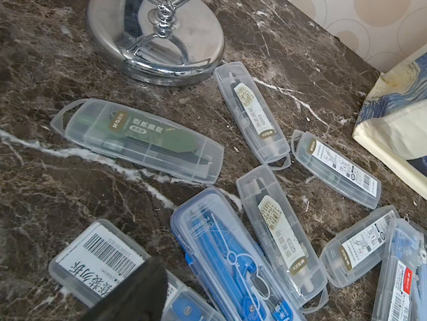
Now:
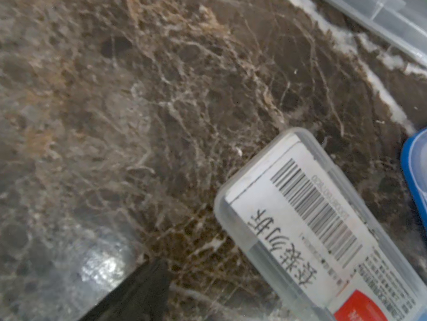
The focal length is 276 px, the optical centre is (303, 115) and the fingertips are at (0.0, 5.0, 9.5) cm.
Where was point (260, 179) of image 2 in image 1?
[76, 247]
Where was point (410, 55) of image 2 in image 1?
[171, 174]
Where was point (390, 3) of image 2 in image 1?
[150, 154]
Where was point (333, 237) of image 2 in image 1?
[121, 266]
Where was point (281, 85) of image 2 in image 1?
[94, 203]
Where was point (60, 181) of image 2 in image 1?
out of view
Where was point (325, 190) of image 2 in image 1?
[116, 245]
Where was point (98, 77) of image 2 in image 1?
out of view
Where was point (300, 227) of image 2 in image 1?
[101, 265]
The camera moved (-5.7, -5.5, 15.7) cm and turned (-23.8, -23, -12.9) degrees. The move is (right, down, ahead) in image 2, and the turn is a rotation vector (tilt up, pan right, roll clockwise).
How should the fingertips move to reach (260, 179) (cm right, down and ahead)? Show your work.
Match in image 1: (76, 247)
Lens distortion: small, but non-square pixels can throw off triangulation
Depth ≈ 9.1 cm
Right of the camera = (x − centre x) × depth / focal length = (260 − 303) × 9.1 / 276 = -1.4 cm
Down from the camera = (y − centre y) × depth / focal length = (179 − 115) × 9.1 / 276 = 2.1 cm
Offset = (right, down, depth) − fingertips = (-1.4, 2.1, 9.1) − (0.0, 5.0, 9.5) = (-1.4, -2.9, -0.4) cm
Would closing now pinch that exact spot? no
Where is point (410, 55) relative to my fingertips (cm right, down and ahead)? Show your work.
Match in image 1: (171, 174)
Lens distortion: small
Without the rotation = (171, 174) rotated by (23.8, 23, 12.9) degrees = (294, 40)
Disparity in x = 294 − 410 = -116 px
Pixels from centre = 294 − 303 = -9 px
Depth = (focal length × move right − pixels from centre × move ahead) / disparity = (276 × (-5.7) − (-9) × 15.7) / (-116) = (-1573.2 − (-141.3)) / (-116) = -1431.9 / (-116) = 12.3 cm
Right of the camera ≈ 4.8 cm
Down from the camera ≈ -2.5 cm
Offset = (right, down, depth) − fingertips = (4.8, -2.5, 12.3) − (0.0, 5.0, 9.5) = (4.8, -7.5, 2.8) cm
Would closing now pinch that exact spot? no
